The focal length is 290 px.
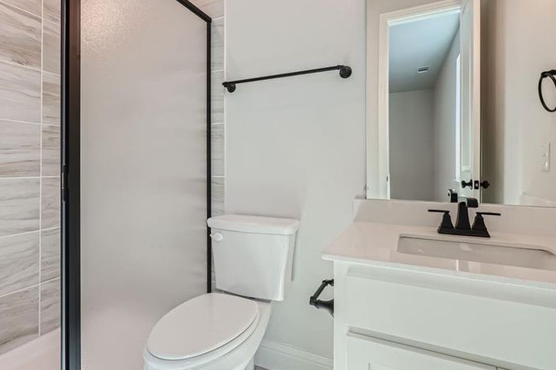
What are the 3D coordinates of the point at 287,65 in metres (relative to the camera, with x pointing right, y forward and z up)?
(0.05, 1.45, 0.61)

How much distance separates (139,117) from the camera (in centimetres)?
124

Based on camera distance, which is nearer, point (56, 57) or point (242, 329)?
point (242, 329)

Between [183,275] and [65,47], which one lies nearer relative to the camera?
[65,47]

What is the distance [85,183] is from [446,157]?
1.38 meters

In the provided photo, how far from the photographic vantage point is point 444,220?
3.48 ft

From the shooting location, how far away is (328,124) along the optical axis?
138 centimetres

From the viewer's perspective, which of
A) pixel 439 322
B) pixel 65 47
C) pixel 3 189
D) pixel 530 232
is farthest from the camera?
pixel 3 189

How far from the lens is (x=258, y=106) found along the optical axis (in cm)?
153

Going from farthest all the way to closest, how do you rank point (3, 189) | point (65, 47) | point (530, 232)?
point (3, 189)
point (530, 232)
point (65, 47)

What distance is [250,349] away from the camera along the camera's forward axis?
109 centimetres

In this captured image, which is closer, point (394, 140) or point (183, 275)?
point (394, 140)

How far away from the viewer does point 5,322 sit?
1.36m

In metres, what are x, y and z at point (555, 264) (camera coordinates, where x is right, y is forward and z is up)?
(0.79, 0.87, -0.22)

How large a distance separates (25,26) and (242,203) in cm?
139

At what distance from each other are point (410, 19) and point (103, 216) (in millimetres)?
1481

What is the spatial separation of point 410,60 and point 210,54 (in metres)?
1.05

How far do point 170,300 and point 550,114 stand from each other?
1746 millimetres

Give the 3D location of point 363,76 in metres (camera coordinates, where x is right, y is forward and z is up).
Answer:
(0.38, 1.31, 0.49)

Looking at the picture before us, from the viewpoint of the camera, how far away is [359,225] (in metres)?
1.20

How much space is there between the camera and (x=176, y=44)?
1.41 m

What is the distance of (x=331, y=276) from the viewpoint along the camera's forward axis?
4.69ft

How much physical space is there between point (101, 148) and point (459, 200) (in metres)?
1.38
